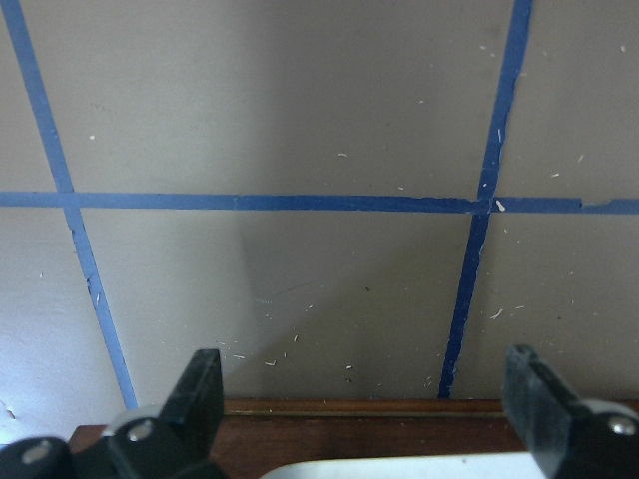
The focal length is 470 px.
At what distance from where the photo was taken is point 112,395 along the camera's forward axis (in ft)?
1.170

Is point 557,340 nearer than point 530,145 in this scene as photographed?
No

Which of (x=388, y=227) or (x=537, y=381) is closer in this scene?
(x=537, y=381)

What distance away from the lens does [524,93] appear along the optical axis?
0.762ft

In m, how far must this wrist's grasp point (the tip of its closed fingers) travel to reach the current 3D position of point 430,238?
0.133

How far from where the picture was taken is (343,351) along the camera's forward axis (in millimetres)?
325

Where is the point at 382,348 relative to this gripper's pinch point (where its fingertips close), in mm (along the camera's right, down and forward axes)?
(27, 38, 163)

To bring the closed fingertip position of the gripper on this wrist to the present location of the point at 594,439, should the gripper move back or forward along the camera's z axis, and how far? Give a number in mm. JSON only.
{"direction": "back", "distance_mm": 70}

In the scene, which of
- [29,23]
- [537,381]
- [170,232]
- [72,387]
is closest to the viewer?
[537,381]

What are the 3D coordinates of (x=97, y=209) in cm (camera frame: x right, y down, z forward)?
(-13.5, -1.7, 27.4)

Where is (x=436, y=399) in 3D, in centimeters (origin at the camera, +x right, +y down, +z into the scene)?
(8.1, 11.9, 34.3)

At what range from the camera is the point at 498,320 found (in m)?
0.306

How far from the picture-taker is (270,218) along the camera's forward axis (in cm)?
27.3

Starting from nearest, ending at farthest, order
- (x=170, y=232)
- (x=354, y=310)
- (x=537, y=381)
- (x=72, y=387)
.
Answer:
(x=537, y=381), (x=170, y=232), (x=354, y=310), (x=72, y=387)

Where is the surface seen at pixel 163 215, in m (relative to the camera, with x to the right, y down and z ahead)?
(-0.096, -0.014, 0.275)

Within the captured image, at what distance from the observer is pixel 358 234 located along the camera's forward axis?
0.277 m

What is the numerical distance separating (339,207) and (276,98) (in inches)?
2.75

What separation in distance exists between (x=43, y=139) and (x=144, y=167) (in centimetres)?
5.5

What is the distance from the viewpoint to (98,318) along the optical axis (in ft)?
1.042

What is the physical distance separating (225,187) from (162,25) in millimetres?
87

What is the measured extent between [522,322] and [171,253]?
0.230m

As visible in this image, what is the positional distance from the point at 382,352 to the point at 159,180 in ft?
0.606

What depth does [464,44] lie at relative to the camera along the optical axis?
22.2 cm

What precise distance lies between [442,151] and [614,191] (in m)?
0.100

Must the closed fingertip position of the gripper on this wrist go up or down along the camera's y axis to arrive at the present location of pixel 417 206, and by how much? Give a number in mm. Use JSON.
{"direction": "up", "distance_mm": 57}

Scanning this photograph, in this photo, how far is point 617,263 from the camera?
0.921ft

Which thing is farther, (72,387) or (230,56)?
(72,387)
